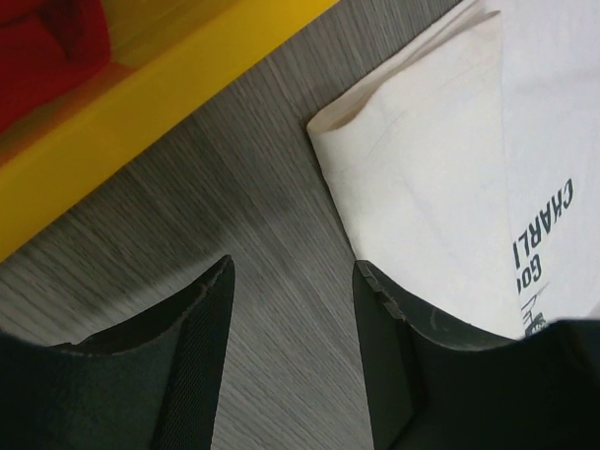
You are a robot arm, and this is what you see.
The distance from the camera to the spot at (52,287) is 13 cm.
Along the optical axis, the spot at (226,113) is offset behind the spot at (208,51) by 7 cm.
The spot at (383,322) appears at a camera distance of 10 cm.
